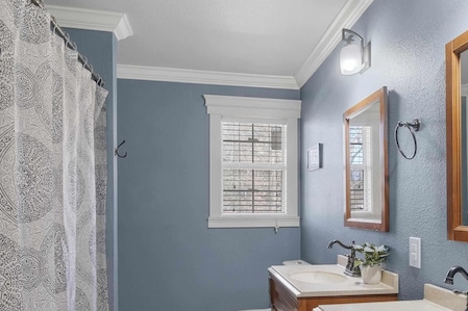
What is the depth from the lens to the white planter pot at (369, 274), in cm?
188.9
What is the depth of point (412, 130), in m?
1.66
